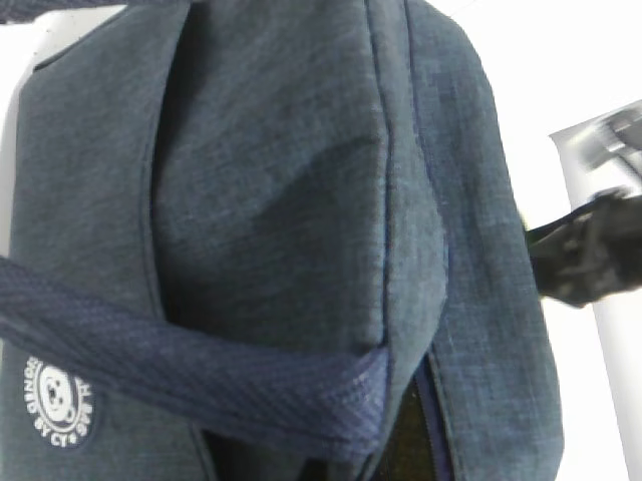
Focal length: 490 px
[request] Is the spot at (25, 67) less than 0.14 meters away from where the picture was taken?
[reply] No.
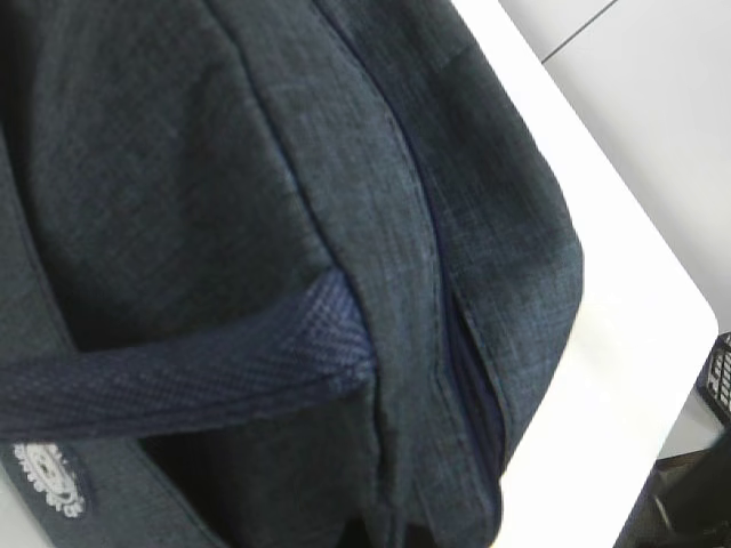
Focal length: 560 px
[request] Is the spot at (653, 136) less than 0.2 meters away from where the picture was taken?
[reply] No.
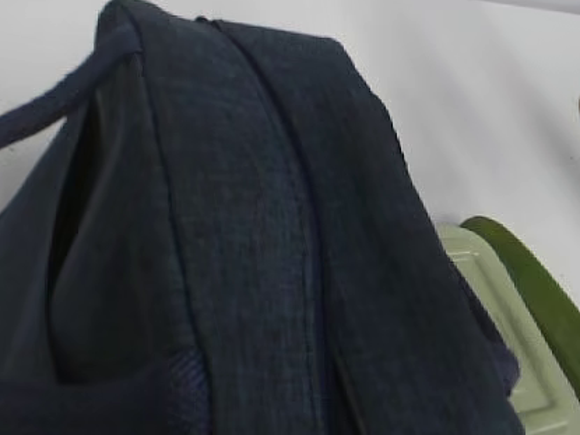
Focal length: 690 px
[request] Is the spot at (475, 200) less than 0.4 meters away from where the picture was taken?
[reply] No.
